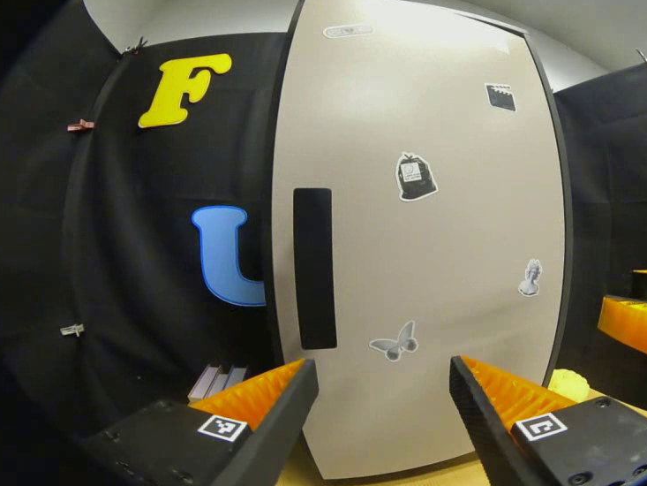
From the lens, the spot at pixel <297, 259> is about 26.7 centimeters away.
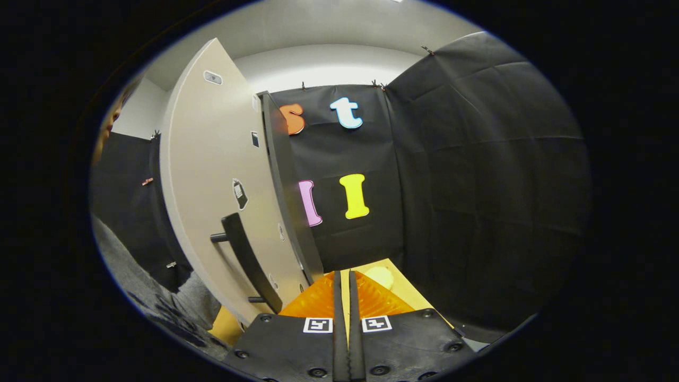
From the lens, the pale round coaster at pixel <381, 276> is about 60.6 centimeters away.
